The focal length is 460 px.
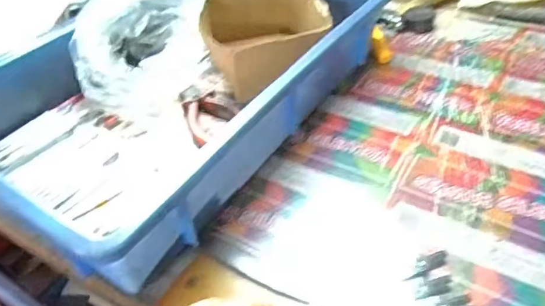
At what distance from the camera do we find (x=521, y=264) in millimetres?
331

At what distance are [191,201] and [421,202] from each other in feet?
0.63

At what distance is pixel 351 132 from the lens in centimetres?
45.7

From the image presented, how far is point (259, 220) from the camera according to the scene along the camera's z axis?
1.256 feet

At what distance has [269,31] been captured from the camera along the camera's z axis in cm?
61.4

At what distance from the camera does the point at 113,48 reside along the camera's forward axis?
49.8cm

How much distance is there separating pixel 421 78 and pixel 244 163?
249 millimetres

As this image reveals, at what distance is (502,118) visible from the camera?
1.490 feet

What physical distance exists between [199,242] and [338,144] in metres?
0.17

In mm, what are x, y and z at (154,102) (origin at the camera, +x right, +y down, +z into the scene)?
(-129, -56, 504)

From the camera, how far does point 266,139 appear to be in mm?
410

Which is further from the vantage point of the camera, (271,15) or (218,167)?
(271,15)

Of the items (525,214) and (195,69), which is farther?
(195,69)

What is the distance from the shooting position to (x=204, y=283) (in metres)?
0.34

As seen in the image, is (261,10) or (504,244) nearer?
(504,244)

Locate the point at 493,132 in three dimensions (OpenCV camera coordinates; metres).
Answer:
(0.214, -0.020, 0.442)

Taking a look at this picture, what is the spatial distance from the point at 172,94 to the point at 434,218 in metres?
0.31

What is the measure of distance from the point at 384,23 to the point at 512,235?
346mm

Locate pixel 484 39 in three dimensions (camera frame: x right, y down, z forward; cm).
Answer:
(26.6, -14.3, 57.2)

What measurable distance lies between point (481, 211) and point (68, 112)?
0.42 m

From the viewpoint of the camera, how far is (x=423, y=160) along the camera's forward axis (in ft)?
1.37

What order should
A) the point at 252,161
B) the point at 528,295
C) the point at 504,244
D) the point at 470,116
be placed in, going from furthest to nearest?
1. the point at 470,116
2. the point at 252,161
3. the point at 504,244
4. the point at 528,295

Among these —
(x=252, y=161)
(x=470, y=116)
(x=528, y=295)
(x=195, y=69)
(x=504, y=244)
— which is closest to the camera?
(x=528, y=295)
